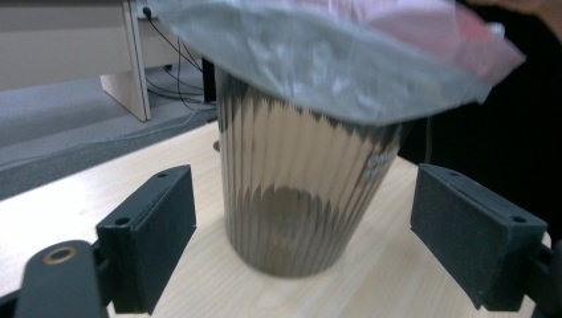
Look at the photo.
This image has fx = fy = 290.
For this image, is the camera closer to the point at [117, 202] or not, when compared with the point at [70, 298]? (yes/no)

No.

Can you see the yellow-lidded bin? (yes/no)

No.

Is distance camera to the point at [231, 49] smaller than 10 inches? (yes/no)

Yes.

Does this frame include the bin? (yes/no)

Yes.

